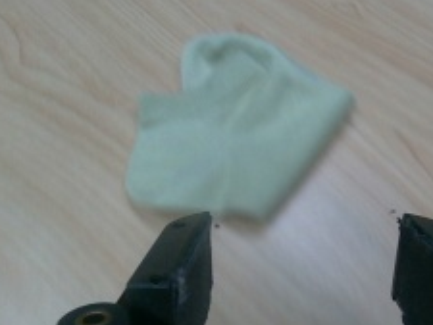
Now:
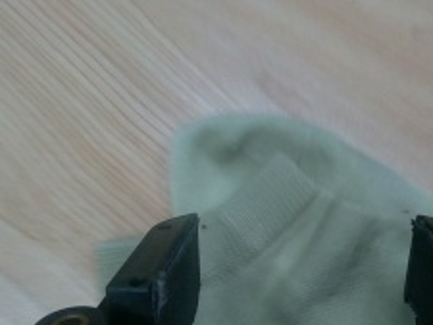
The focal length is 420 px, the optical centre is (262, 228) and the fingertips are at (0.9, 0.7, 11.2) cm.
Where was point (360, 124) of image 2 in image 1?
[295, 49]
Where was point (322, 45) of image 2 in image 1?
[276, 9]
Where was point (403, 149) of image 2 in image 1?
[319, 63]
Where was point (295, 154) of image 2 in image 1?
[253, 55]
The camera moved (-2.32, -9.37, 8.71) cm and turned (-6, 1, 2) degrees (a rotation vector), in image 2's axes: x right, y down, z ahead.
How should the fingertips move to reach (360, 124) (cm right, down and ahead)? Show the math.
Same point in image 1: (295, 49)
Lens distortion: small
Without the rotation = (295, 49) rotated by (6, -1, -2) degrees = (282, -6)
Parallax in y = -6 - 124 = -130 px
Pixels from centre = -6 - 228 = -234 px
Depth = (focal length * move down - pixels from centre * move ahead) / parallax = (420 * (-9.37) - (-234) * 8.71) / (-130) = (-3935.4 - (-2038.14)) / (-130) = -1897.26 / (-130) = 14.6 cm
Right of the camera = (x - centre x) * depth / focal length = (360 - 262) * 14.6 / 420 = 3.4 cm
Down from the camera = (y - centre y) * depth / focal length = (124 - 228) * 14.6 / 420 = -3.6 cm
Offset = (right, down, depth) - fingertips = (3.4, -3.6, 14.6) - (0.9, 0.7, 11.2) = (2.5, -4.3, 3.4) cm
Between the fingers? no
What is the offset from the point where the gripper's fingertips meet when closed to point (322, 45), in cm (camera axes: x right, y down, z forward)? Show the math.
Same point in image 1: (276, 9)
Lens distortion: small
Without the rotation = (276, 9) rotated by (6, -1, -2) degrees = (260, -51)
Parallax in y = -51 - 45 = -96 px
Pixels from centre = -51 - 228 = -279 px
Depth = (focal length * move down - pixels from centre * move ahead) / parallax = (420 * (-9.37) - (-279) * 8.71) / (-96) = (-3935.4 - (-2430.09)) / (-96) = -1505.31 / (-96) = 15.7 cm
Right of the camera = (x - centre x) * depth / focal length = (322 - 262) * 15.7 / 420 = 2.2 cm
Down from the camera = (y - centre y) * depth / focal length = (45 - 228) * 15.7 / 420 = -6.8 cm
Offset = (right, down, depth) - fingertips = (2.2, -6.8, 15.7) - (0.9, 0.7, 11.2) = (1.3, -7.5, 4.5) cm
Between the fingers? no
